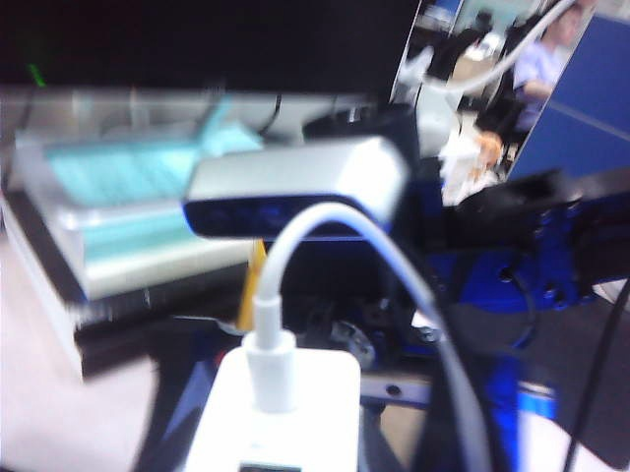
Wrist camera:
true distance the spot at (527, 124) to the charger at (286, 414) ... 3345 millimeters
measured depth of the charger at (286, 414) ... 92 millimeters
deeper object, the spot at (527, 124) vs the spot at (291, 93) ... the spot at (527, 124)
the spot at (4, 142) vs the spot at (470, 287) nearer ... the spot at (470, 287)
farther item, the spot at (599, 284) vs the spot at (596, 340) ... the spot at (596, 340)
the spot at (234, 264) camera distance ... 435 millimeters
the spot at (4, 142) to the spot at (470, 287) dist ... 494 millimeters
Distance (the spot at (599, 284), the spot at (596, 340)) ... 411 millimeters
